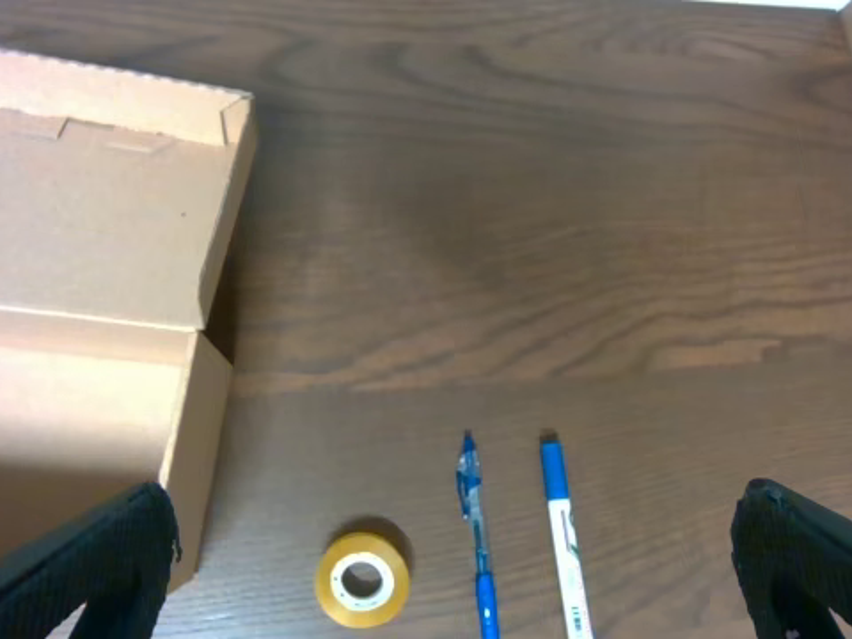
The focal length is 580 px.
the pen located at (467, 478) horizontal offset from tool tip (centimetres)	right by 1.1
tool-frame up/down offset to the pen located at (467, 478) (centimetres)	down by 19.1
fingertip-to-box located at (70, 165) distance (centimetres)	34.4
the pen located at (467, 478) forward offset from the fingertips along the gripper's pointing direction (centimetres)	23.8
